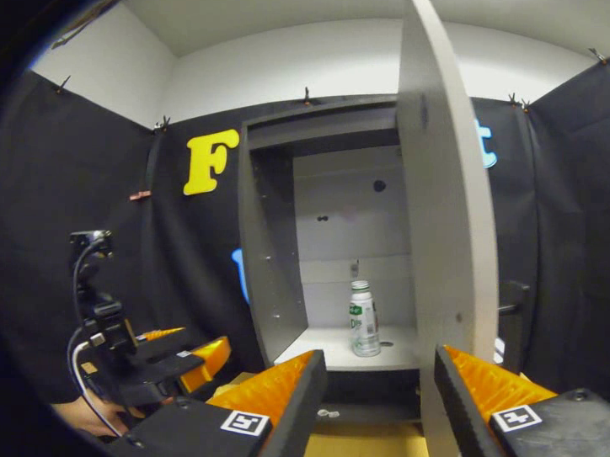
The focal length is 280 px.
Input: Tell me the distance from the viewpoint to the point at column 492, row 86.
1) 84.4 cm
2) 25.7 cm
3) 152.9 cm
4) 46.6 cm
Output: 1
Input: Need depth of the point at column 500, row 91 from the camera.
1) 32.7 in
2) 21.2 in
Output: 1
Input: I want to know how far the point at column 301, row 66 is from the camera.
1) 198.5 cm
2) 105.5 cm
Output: 2
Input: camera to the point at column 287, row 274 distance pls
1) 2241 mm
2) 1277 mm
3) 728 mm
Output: 3
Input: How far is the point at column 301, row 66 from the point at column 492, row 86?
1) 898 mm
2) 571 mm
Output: 1
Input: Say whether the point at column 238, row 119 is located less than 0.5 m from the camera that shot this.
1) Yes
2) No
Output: 2
